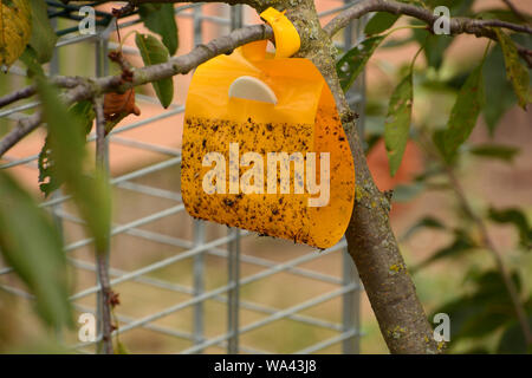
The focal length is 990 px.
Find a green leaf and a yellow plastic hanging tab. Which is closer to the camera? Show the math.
Green leaf: at (75, 164), depth ≈ 43.2 cm
Yellow plastic hanging tab: at (283, 33), depth ≈ 67.1 cm
Comparison: 43.2 < 67.1
Closer: green leaf
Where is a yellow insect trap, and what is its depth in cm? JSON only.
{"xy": [266, 143], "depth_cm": 69.3}
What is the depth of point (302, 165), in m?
0.682
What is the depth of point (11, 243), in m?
0.441
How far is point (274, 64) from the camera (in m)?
0.690
